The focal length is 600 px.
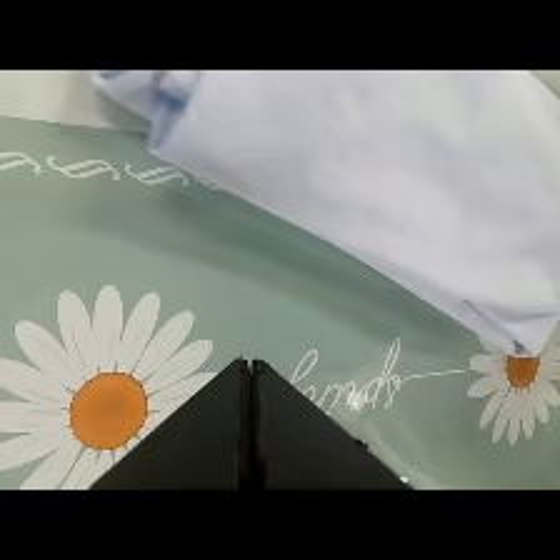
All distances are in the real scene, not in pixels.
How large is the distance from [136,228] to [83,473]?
0.118 m

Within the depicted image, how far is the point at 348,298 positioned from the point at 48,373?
0.174m

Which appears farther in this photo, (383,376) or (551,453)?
(551,453)

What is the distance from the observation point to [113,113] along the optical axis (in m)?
0.272

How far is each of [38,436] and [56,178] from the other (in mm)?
116

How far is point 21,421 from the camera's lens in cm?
26.6

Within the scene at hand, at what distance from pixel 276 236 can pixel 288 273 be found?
0.022 m

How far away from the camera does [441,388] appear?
407 mm

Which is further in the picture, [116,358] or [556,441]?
[556,441]

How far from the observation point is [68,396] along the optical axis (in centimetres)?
27.6

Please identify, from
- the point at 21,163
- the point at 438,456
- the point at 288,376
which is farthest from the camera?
the point at 438,456

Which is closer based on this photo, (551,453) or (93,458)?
(93,458)

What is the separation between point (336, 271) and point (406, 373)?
0.091 meters

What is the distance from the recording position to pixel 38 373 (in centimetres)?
26.8

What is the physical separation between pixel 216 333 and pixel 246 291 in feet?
0.091

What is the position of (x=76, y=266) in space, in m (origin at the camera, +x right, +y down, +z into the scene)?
(-0.083, -0.011, 0.271)

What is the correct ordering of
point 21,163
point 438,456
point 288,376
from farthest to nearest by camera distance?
point 438,456 → point 288,376 → point 21,163

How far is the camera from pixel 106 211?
0.902 feet

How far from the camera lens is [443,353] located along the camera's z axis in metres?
0.404

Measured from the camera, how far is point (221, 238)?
1.009 ft

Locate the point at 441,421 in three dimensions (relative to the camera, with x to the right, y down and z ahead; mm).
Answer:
(124, 90, 411)

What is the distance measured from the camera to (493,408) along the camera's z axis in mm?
440

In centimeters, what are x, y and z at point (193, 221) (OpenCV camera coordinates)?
(-3.3, -3.4, 29.8)
